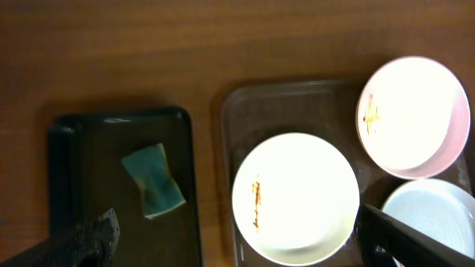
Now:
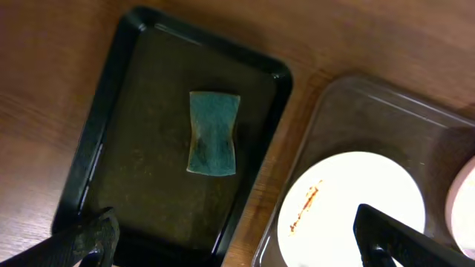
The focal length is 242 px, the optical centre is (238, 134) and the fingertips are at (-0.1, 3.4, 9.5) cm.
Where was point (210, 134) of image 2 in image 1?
[149, 182]
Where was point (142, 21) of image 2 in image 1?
[68, 126]
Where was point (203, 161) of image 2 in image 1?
[152, 204]
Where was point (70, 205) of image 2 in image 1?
out of view
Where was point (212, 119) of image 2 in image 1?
[145, 170]
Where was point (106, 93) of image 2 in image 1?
[58, 188]
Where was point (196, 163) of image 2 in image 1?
[147, 209]
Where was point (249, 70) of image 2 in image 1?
[161, 122]
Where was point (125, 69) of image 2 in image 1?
[69, 165]
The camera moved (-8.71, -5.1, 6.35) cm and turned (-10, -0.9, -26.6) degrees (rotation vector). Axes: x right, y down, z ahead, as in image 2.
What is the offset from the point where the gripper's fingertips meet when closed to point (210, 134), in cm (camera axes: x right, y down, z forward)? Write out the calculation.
Same point in image 1: (149, 182)
Lens distortion: small
Without the rotation = (149, 182) rotated by (10, 0.9, 26.6) degrees = (151, 97)
Disparity in x = 151 - 210 = -59 px
Pixels from centre = 151 - 238 = -87 px
Depth = (focal length × move right - pixels from centre × move ahead) / disparity = (242 × (-8.71) - (-87) × 6.35) / (-59) = (-2107.82 - (-552.45)) / (-59) = -1555.37 / (-59) = 26.4 cm
Right of the camera = (x - centre x) × depth / focal length = (210 - 238) × 26.4 / 242 = -3.1 cm
Down from the camera = (y - centre y) × depth / focal length = (134 - 134) × 26.4 / 242 = 0.0 cm
Offset = (right, down, depth) - fingertips = (-3.1, 0.0, 26.4) - (-0.1, 3.4, 9.5) = (-3.0, -3.4, 16.9) cm
If I closed now, would that point be between the fingertips? no
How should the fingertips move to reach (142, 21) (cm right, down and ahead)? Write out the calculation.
Same point in image 1: (68, 126)
Lens distortion: small
Without the rotation = (68, 126) rotated by (10, 0.9, 26.6) degrees = (97, 7)
Disparity in x = 97 - 142 = -45 px
Pixels from centre = 97 - 238 = -141 px
Depth = (focal length × move right - pixels from centre × move ahead) / disparity = (242 × (-8.71) - (-141) × 6.35) / (-45) = (-2107.82 - (-895.35)) / (-45) = -1212.47 / (-45) = 26.9 cm
Right of the camera ≈ -10.8 cm
Down from the camera ≈ -12.7 cm
Offset = (right, down, depth) - fingertips = (-10.8, -12.7, 26.9) - (-0.1, 3.4, 9.5) = (-10.7, -16.1, 17.4) cm
If I closed now, would that point be between the fingertips? no
